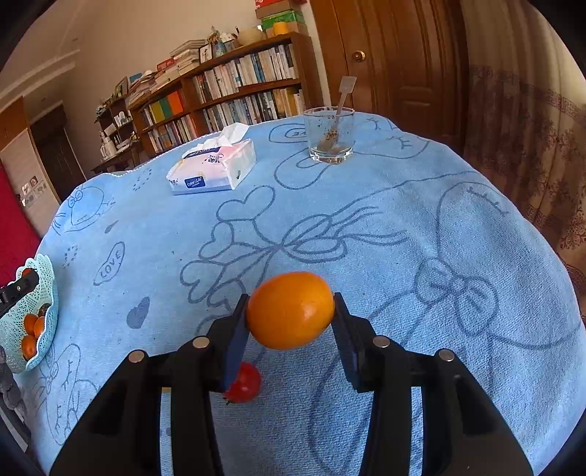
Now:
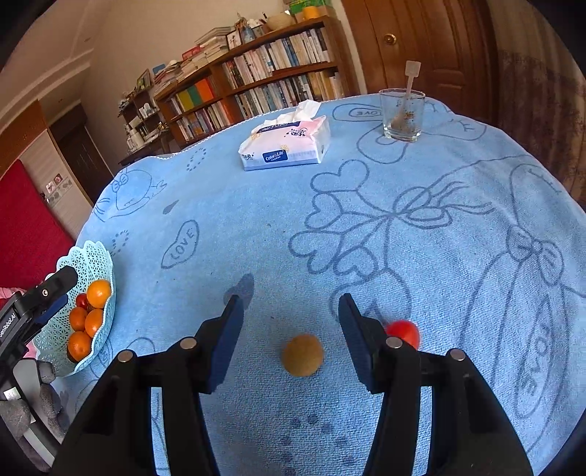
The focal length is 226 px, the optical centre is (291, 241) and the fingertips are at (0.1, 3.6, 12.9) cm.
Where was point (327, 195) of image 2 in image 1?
[226, 224]
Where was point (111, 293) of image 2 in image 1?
[51, 303]
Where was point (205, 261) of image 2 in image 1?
[121, 282]
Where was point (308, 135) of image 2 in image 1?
[222, 162]
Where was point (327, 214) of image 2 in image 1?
[219, 244]
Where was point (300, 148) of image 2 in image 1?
[215, 175]
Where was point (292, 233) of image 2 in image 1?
[186, 262]
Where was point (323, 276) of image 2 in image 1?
[198, 306]
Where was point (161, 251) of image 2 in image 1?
[96, 269]
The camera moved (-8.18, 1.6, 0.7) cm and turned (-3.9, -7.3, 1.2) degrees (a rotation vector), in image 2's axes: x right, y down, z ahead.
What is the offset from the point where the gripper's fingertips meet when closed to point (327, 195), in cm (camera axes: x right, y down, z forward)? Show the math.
Same point in image 1: (226, 224)
Lens distortion: small
Without the rotation = (226, 224) rotated by (3.9, 7.3, -1.2) degrees = (255, 210)
Shift in x = 255 − 327 = -72 px
Pixels from centre = 255 − 291 = -36 px
Depth = (focal length × move right − pixels from centre × move ahead) / shift = (226 × (-8.18) − (-36) × 0.7) / (-72) = (-1848.68 − (-25.2)) / (-72) = -1823.48 / (-72) = 25.3 cm
Right of the camera ≈ 4.2 cm
Down from the camera ≈ -5.3 cm
Offset = (right, down, depth) − fingertips = (4.2, -5.3, 25.3) − (0.1, 3.6, 12.9) = (4.1, -8.9, 12.4) cm
Between the fingers? no
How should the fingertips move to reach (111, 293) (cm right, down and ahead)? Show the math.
Same point in image 1: (51, 303)
Lens distortion: too large to triangulate
Estimated depth ≈ 20.8 cm
Right of the camera ≈ -22.3 cm
Down from the camera ≈ 6.4 cm
Offset = (right, down, depth) − fingertips = (-22.3, 6.4, 20.8) − (0.1, 3.6, 12.9) = (-22.4, 2.8, 7.9) cm
Between the fingers? no
